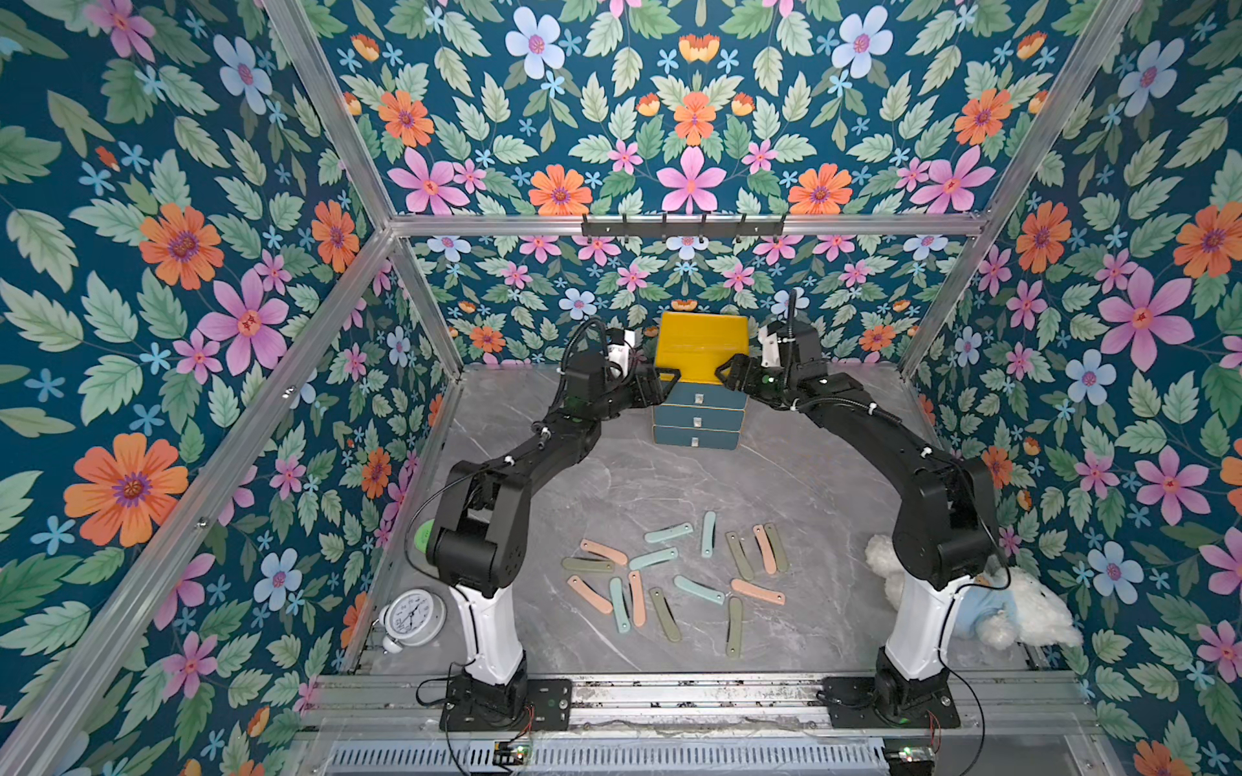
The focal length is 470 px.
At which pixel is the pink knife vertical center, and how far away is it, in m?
(634, 576), 0.880 m
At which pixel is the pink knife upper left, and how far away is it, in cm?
(596, 548), 91.3 cm
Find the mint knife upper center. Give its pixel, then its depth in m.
(686, 528), 0.938 m
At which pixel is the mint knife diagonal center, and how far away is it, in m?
(680, 581), 0.878 m
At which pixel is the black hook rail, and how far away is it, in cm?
(626, 230), 93.6 cm
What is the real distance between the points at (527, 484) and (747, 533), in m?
0.55
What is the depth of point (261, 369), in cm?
67.9
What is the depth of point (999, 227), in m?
0.94
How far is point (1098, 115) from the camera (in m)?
0.73
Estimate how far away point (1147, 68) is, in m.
0.66
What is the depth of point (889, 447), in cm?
57.2
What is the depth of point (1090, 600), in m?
0.76
